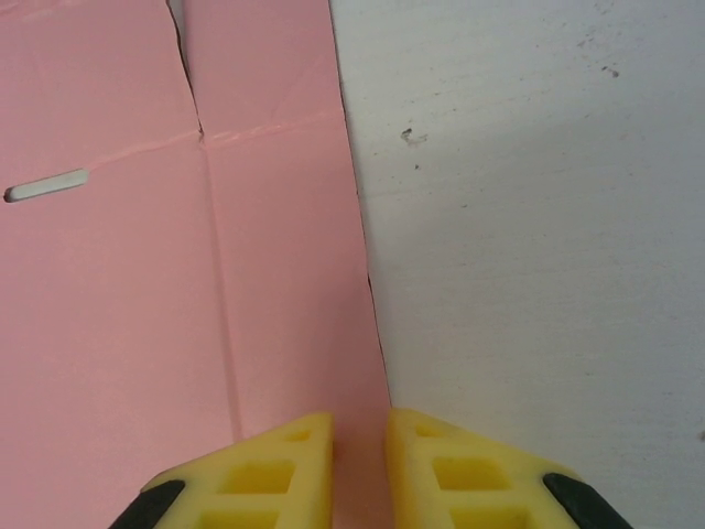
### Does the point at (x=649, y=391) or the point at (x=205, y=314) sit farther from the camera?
Between the point at (x=649, y=391) and the point at (x=205, y=314), the one lying at greater depth is the point at (x=205, y=314).

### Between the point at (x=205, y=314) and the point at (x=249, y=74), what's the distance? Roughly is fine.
The distance separating the point at (x=205, y=314) and the point at (x=249, y=74) is roughly 6 centimeters.

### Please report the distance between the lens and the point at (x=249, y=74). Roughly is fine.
Along the camera's viewing axis, the point at (x=249, y=74) is 10 centimeters out.

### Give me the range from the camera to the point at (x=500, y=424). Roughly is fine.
Looking through the camera, the point at (x=500, y=424) is about 9 centimeters away.

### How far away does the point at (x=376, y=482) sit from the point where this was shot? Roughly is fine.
The camera depth at the point at (x=376, y=482) is 9 centimeters.

